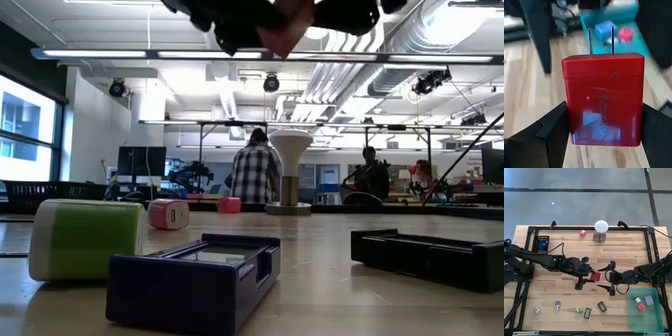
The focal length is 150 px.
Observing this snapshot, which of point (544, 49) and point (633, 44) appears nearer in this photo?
point (544, 49)

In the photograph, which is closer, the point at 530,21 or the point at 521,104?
the point at 530,21

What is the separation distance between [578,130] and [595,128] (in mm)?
11

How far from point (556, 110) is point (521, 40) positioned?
0.481 metres

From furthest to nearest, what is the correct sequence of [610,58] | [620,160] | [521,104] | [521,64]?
1. [521,64]
2. [521,104]
3. [620,160]
4. [610,58]

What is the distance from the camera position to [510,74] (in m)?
0.407

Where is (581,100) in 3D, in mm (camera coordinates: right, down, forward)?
(-4, 10, 87)

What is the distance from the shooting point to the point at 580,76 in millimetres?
84

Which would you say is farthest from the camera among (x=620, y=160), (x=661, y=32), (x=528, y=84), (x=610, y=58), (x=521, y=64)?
(x=521, y=64)

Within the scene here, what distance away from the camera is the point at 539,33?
0.090 m

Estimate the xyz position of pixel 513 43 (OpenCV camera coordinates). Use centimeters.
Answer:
(-24.5, -13.2, 49.2)

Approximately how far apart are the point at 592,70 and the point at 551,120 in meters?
0.034

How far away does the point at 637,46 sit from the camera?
1.215 feet

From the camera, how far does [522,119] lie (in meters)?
0.321

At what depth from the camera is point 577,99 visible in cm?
8.8

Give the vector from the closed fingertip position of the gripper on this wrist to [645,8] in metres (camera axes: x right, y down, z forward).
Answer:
(0.038, -0.084, 0.018)

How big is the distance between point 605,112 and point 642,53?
0.344 m

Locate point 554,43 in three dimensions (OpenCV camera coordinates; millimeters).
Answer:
(-105, -127, 477)

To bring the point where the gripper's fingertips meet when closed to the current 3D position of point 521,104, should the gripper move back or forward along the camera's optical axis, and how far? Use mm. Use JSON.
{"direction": "forward", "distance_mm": 235}

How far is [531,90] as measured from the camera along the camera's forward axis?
0.368 meters

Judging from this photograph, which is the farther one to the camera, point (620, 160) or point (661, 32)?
point (620, 160)

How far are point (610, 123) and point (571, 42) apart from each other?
0.417 m

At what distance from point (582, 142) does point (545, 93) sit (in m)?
0.282

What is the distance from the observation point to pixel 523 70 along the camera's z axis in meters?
0.412

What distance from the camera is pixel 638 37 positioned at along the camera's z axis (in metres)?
0.462

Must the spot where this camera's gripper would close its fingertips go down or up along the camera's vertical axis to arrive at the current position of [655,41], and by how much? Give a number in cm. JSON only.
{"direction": "up", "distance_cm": 5.1}

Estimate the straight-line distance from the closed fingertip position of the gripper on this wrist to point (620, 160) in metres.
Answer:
0.192
